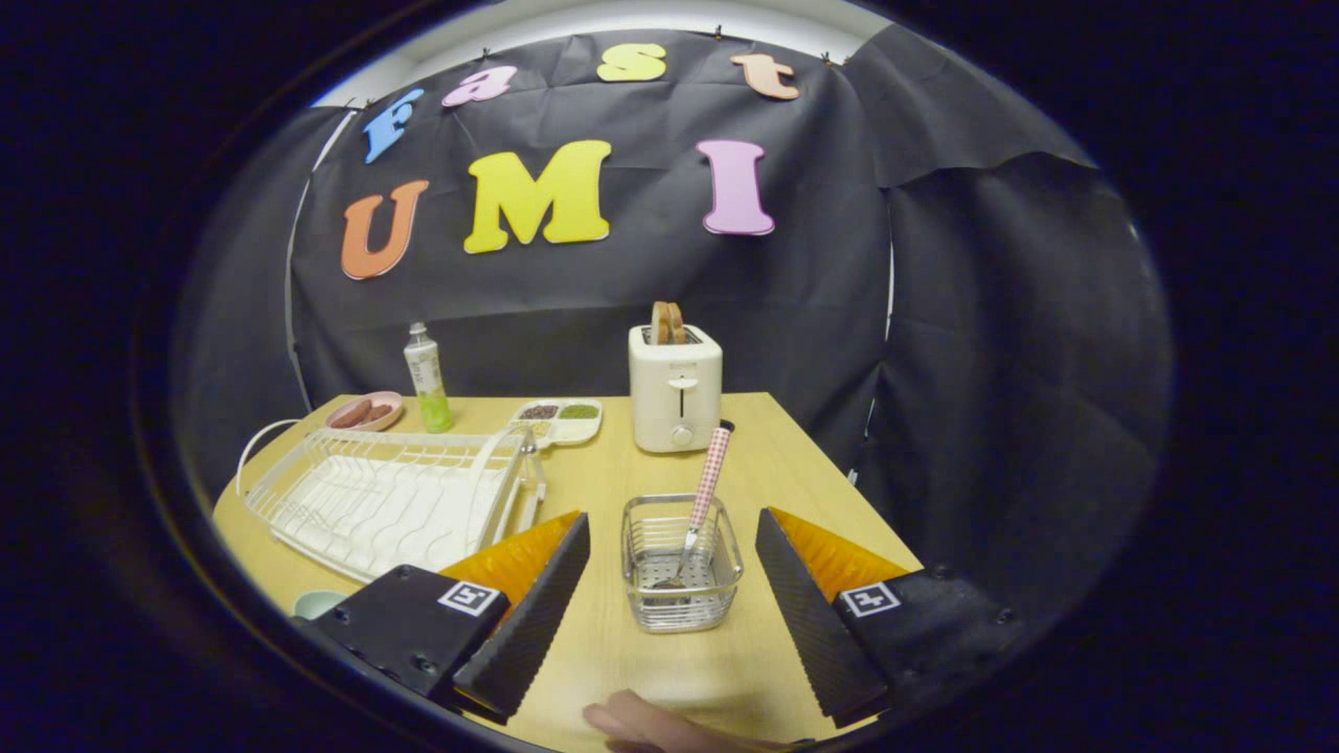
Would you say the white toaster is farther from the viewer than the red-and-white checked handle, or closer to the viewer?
Farther

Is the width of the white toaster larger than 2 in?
Yes

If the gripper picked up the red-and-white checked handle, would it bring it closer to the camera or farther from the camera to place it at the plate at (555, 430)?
Farther

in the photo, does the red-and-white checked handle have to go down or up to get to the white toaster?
Up

